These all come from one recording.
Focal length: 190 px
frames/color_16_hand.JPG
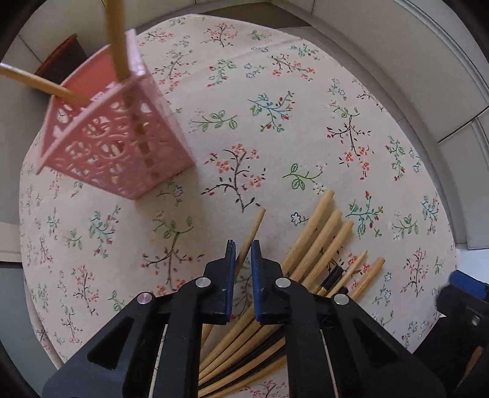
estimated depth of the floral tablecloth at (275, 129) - 15.8 cm
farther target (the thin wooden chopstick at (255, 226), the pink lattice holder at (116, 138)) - the thin wooden chopstick
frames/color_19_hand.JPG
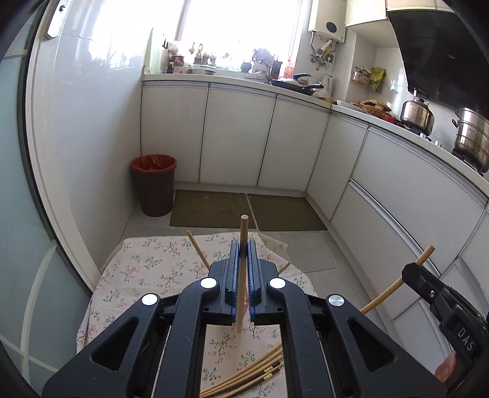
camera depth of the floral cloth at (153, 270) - 45.0 cm
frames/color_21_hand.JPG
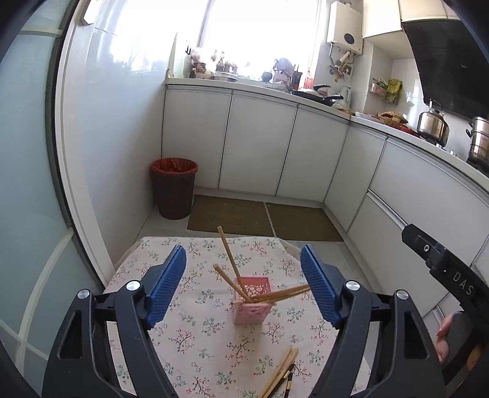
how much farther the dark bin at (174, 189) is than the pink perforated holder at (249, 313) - 59.6 cm
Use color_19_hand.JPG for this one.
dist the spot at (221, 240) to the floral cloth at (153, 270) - 22.9 cm
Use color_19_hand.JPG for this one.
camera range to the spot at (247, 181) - 130.5 cm
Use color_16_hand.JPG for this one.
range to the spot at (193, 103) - 16.6 cm
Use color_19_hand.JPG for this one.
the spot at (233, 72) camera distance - 133.3 cm
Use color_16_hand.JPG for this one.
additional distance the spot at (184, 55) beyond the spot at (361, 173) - 3.3 cm
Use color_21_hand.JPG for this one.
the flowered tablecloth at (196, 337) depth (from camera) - 31.2 cm
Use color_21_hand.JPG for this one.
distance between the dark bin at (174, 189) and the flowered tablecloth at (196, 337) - 75.7 cm
